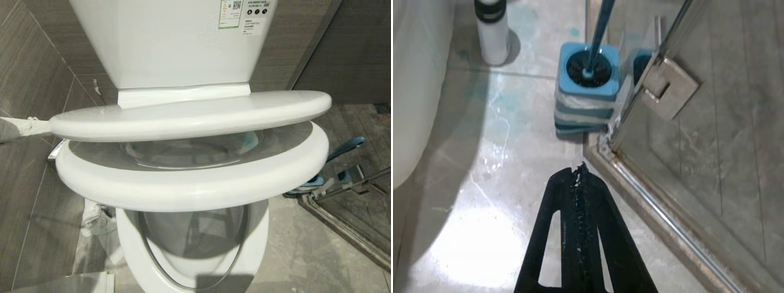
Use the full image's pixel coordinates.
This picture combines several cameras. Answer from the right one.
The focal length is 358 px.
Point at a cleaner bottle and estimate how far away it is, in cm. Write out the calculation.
Pixel: (491, 31)
Edge pixels: (478, 32), (508, 29)
Span in the image = √((508 - 478)² + (32 - 29)²) = 30 px
Physical span ≈ 5.9 cm
Depth = focal length × physical span / span in the image = 358 × 5.9 / 30 = 70.4 cm
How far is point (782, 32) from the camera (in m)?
0.315
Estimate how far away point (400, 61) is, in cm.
46.2
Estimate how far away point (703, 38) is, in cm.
36.8
